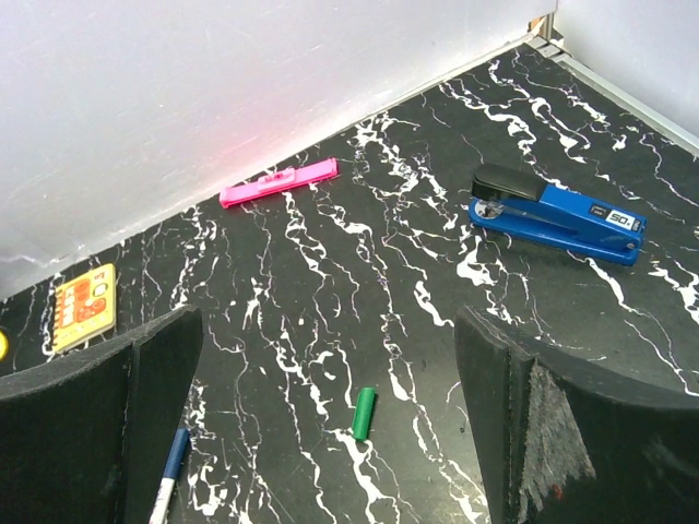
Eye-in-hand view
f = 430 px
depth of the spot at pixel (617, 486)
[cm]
around 6.4 cm
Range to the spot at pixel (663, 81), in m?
around 0.456 m
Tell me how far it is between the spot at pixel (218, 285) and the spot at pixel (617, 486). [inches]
around 18.4 in
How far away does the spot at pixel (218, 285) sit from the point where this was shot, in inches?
around 19.3 in
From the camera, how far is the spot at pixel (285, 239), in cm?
around 50.0 cm
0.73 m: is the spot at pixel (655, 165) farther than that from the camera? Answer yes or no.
no
